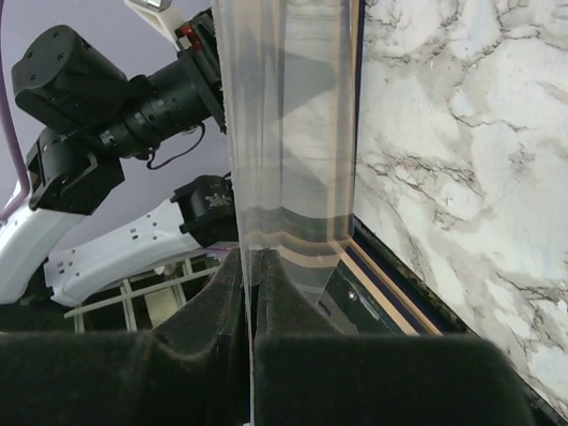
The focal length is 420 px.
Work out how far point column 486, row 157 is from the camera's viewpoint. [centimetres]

Approximately 25.9 centimetres.

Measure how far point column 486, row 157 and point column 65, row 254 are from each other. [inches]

Approximately 19.7 inches.

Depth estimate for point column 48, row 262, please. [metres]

Approximately 0.532 metres.

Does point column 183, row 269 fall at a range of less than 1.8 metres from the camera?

No.

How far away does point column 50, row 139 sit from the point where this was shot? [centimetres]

Approximately 37.5 centimetres.

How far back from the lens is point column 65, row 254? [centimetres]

Approximately 53.6 centimetres.

